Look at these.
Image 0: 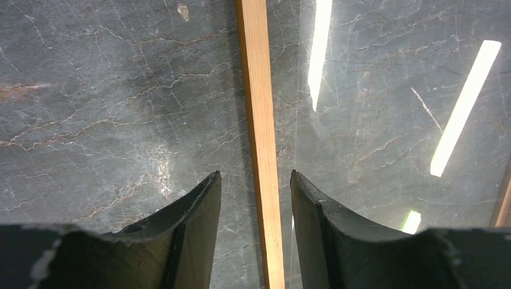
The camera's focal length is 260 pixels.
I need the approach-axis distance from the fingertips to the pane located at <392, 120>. 8.9 centimeters.
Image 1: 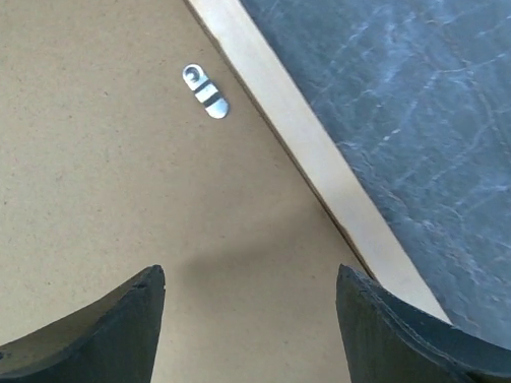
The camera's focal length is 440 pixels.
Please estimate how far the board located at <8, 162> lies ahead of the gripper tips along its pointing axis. 4.4 centimeters.
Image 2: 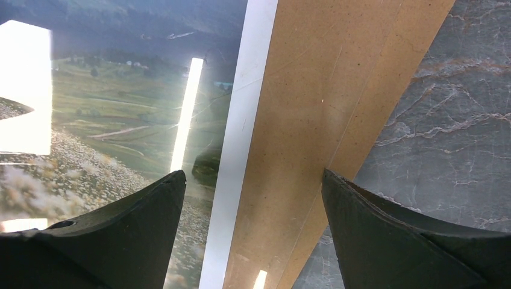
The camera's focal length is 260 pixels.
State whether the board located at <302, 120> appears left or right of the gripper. Right.
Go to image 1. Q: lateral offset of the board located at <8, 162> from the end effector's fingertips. Left: 9.4 centimeters.
